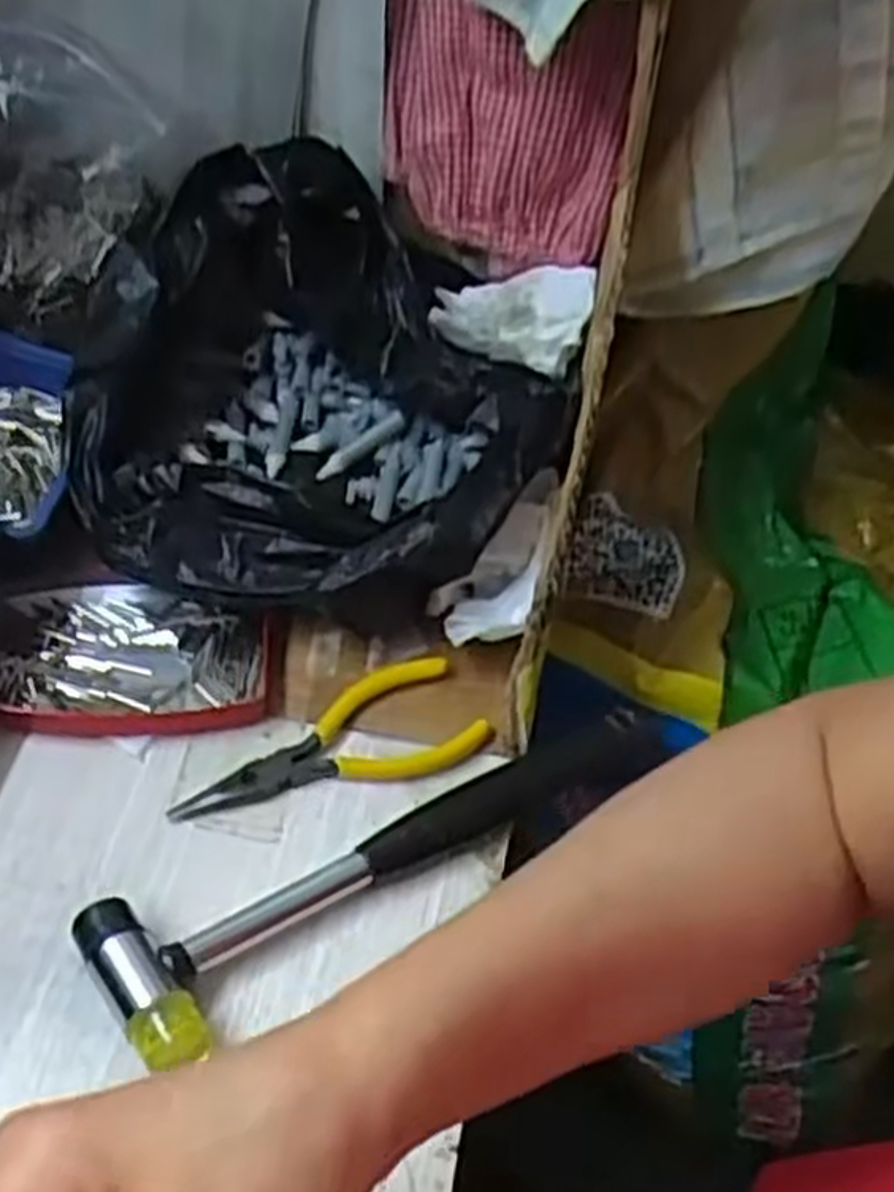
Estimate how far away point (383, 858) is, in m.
0.425
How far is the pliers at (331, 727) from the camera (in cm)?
47.7
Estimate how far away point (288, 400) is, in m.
0.502
